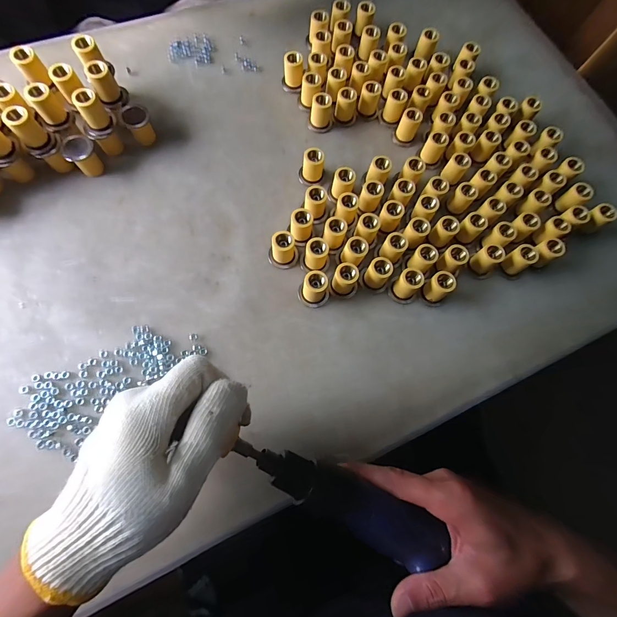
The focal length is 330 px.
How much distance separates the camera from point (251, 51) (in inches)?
16.30

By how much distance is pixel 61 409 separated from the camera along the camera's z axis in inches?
11.04

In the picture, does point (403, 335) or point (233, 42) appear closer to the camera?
point (403, 335)

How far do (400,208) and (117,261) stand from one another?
291 mm

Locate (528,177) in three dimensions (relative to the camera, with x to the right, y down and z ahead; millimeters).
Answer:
(246, -147, 368)

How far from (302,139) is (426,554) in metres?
0.414

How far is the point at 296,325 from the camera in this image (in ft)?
1.041

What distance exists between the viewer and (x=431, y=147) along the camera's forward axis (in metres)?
0.372

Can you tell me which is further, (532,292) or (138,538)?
(532,292)

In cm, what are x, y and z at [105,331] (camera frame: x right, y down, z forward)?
(-19.0, 2.1, 30.8)

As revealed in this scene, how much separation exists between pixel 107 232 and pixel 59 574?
0.935ft

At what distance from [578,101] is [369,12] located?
0.296m

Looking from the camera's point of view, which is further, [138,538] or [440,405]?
[440,405]

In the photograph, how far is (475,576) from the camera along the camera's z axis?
8.43 inches

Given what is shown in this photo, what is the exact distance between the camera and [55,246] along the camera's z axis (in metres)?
0.332

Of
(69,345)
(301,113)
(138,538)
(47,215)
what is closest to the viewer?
(138,538)

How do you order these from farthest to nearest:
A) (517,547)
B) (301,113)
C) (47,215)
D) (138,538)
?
(301,113)
(47,215)
(517,547)
(138,538)

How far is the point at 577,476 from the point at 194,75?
1.650m

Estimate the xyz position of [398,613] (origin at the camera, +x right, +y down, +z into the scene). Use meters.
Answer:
(0.058, 0.198, 0.213)

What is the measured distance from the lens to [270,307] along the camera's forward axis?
322 mm

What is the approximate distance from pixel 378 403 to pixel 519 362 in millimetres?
151

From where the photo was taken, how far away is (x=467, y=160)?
36.0cm

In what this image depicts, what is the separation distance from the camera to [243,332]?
0.314 metres
